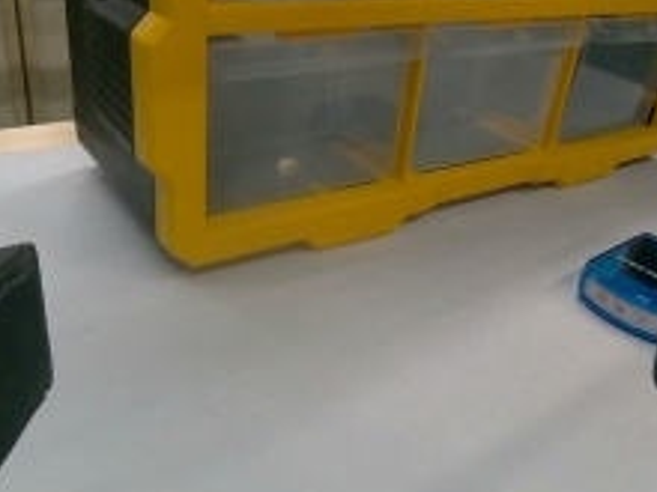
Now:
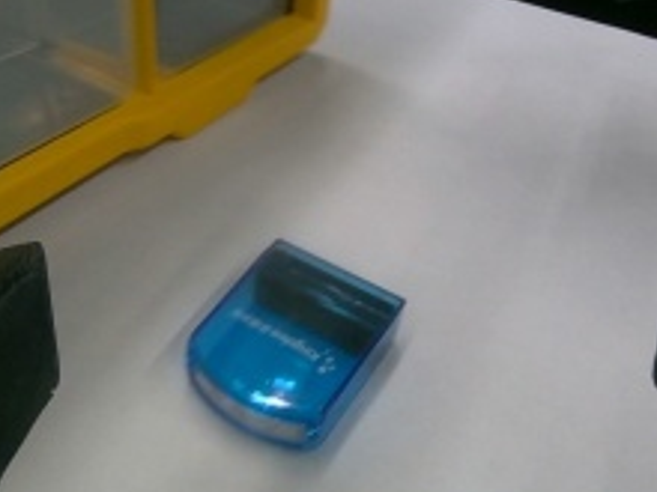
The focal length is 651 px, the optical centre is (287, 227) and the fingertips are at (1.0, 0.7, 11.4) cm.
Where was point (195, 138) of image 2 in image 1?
[567, 190]
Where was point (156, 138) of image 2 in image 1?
[545, 179]
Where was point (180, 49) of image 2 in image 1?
[570, 127]
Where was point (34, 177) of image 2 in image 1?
[476, 175]
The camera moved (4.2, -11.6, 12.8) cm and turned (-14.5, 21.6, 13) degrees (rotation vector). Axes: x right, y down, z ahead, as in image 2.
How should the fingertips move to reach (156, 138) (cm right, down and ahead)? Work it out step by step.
Same point in image 1: (545, 179)
Lens distortion: small
Corrected for the turn = (545, 179) rotated by (14.5, -21.6, -13) degrees = (259, -14)
Disparity in y = -14 − 138 = -152 px
Pixels from centre = -14 − 227 = -241 px
Depth = (focal length × move down − pixels from centre × move ahead) ÷ disparity = (651 × (-11.6) − (-241) × 12.8) ÷ (-152) = (-7551.6 − (-3084.8)) ÷ (-152) = -4466.8 ÷ (-152) = 29.4 cm
Right of the camera = (x − centre x) × depth ÷ focal length = (156 − 287) × 29.4 ÷ 651 = -5.9 cm
Down from the camera = (y − centre y) × depth ÷ focal length = (138 − 227) × 29.4 ÷ 651 = -4.0 cm
From the fingertips = (right, down, depth) − fingertips = (-5.9, -4.0, 29.4) − (1.0, 0.7, 11.4) = (-6.9, -4.7, 18.0) cm
Between the fingers? no
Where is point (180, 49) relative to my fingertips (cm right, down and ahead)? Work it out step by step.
Same point in image 1: (570, 127)
Lens distortion: small
Corrected for the turn = (570, 127) rotated by (14.5, -21.6, -13) degrees = (273, -73)
Disparity in y = -73 − 49 = -122 px
Pixels from centre = -73 − 227 = -300 px
Depth = (focal length × move down − pixels from centre × move ahead) ÷ disparity = (651 × (-11.6) − (-300) × 12.8) ÷ (-122) = (-7551.6 − (-3840)) ÷ (-122) = -3711.6 ÷ (-122) = 30.4 cm
Right of the camera = (x − centre x) × depth ÷ focal length = (180 − 287) × 30.4 ÷ 651 = -5.0 cm
Down from the camera = (y − centre y) × depth ÷ focal length = (49 − 227) × 30.4 ÷ 651 = -8.3 cm
From the fingertips = (right, down, depth) − fingertips = (-5.0, -8.3, 30.4) − (1.0, 0.7, 11.4) = (-6.0, -9.0, 19.0) cm
Between the fingers? no
